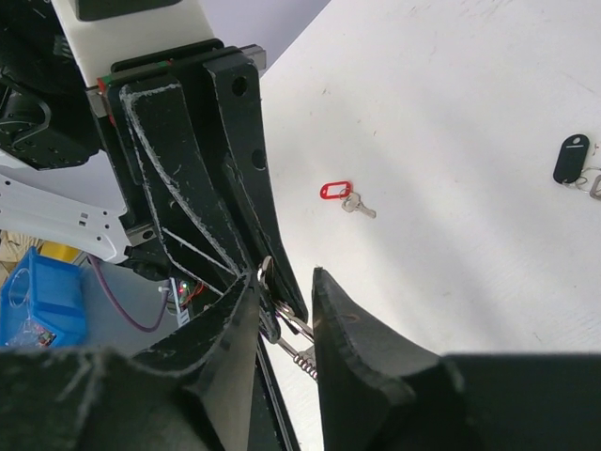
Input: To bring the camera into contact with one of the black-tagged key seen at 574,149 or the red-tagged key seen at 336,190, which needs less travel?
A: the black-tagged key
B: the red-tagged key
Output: A
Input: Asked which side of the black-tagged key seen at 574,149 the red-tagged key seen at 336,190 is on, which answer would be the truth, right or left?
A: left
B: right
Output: A
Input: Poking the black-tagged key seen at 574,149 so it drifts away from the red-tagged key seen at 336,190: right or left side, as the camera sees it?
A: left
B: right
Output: A
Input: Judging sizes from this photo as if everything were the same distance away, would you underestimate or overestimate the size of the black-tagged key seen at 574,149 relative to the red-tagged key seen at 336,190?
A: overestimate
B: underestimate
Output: A
